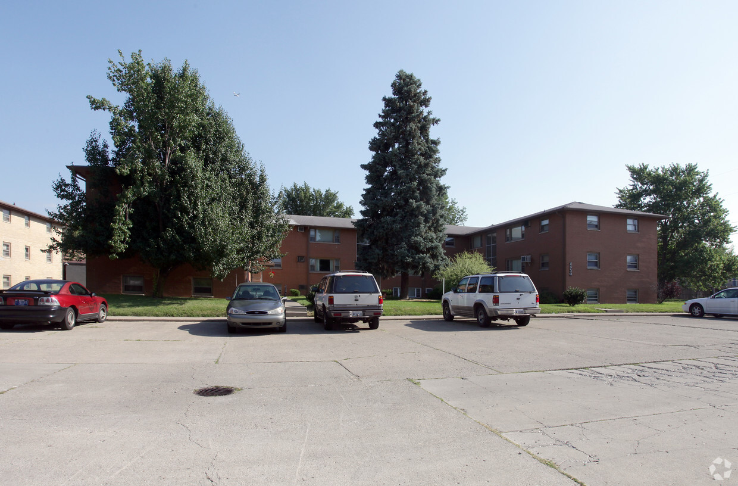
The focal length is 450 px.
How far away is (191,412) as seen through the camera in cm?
546

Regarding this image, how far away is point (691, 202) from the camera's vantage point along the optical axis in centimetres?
4297

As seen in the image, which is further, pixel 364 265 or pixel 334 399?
pixel 364 265

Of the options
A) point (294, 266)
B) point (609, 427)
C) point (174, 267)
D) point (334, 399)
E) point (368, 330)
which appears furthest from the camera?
point (294, 266)

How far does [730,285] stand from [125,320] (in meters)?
70.8

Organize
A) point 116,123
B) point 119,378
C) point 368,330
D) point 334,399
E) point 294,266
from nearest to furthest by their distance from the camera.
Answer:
point 334,399 < point 119,378 < point 368,330 < point 116,123 < point 294,266

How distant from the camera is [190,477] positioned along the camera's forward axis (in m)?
3.65

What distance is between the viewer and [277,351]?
10258 mm

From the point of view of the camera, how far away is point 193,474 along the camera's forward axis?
12.1ft

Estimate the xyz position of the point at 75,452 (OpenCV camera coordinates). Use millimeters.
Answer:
(-2720, 1943, 4121)

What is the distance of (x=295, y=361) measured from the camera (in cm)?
898

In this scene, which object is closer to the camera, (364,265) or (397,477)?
(397,477)

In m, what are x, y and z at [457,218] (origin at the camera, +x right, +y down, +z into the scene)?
(14.43, -4.03, 72.69)

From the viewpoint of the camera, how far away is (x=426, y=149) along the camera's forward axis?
2844 centimetres

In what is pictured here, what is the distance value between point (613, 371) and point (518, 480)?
5481 millimetres

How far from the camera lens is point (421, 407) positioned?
5820mm

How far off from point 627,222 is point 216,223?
91.9ft

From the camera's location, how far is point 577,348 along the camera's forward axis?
10773 mm

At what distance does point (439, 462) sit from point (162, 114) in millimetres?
21723

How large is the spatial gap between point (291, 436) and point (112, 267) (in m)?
26.1

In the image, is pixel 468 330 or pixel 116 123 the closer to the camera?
pixel 468 330

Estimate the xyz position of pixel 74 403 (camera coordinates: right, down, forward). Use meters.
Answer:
(-3.84, 2.09, 5.80)

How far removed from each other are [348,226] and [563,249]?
16594mm
